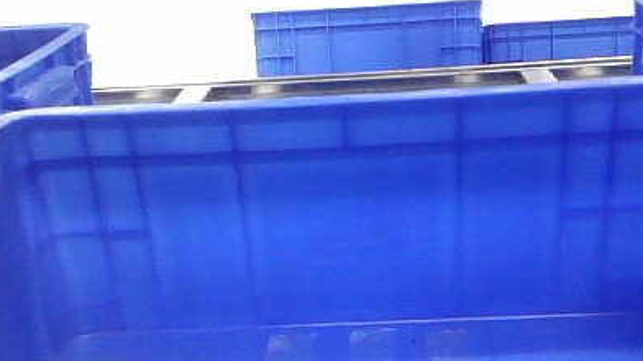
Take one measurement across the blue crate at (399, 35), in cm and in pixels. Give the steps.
Physical size ≈ 41.5 cm
Edge pixels: (256, 45), (480, 32)
Size in pixels = √((480 − 256)² + (45 − 32)²) = 224 px
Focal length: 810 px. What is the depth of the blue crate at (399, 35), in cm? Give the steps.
Distance from the camera = focal length × physical size ÷ size in pixels = 810 × 41.5 ÷ 224 = 150.1 cm
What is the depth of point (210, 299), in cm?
54.6
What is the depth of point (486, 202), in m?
0.512
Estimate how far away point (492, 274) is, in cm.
53.3
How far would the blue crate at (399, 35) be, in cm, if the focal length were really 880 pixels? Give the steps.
Distance from the camera = focal length × physical size ÷ size in pixels = 880 × 41.5 ÷ 224 = 163.0 cm
